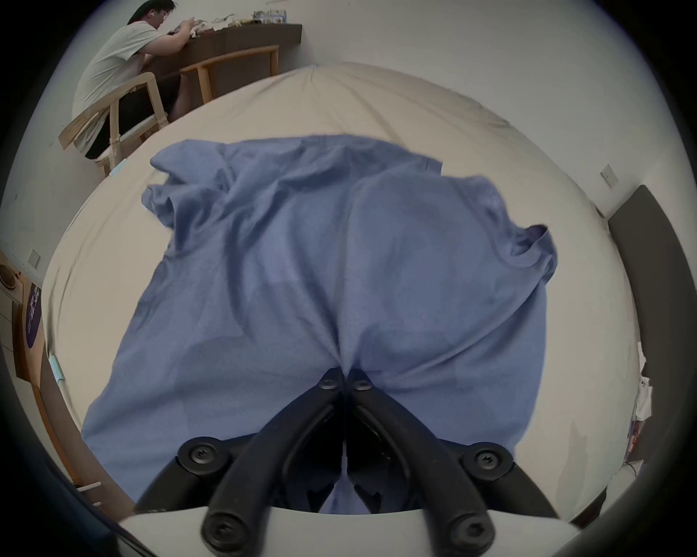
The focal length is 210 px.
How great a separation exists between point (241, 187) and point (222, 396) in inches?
7.25

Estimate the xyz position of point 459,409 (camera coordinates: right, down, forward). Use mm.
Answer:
(80, 95, 117)

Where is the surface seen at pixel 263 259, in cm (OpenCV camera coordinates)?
(-6.7, -1.6, 15.4)

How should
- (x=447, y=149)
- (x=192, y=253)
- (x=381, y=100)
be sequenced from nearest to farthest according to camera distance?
(x=192, y=253) < (x=447, y=149) < (x=381, y=100)

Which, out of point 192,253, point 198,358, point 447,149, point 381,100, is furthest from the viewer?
point 381,100

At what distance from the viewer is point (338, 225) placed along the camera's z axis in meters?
0.16

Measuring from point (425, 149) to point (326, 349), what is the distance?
0.32m

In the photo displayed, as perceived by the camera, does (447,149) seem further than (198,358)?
Yes

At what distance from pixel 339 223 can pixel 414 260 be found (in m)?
0.07

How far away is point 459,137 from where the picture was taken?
1.144ft

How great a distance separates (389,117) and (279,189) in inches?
12.44

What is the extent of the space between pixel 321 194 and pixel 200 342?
0.16 meters

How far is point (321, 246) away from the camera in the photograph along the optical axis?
0.516 feet

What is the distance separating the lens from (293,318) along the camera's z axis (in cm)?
13.6

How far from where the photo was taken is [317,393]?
80 millimetres

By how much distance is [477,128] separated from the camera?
45.7 cm

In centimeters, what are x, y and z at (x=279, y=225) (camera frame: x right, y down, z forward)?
(-5.8, -4.5, 16.1)

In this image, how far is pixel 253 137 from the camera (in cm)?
22.4

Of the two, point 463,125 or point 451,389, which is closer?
point 451,389

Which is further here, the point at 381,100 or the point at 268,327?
the point at 381,100

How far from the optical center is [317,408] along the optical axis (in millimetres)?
69

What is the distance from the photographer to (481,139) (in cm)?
39.7

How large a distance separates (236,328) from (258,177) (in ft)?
0.47
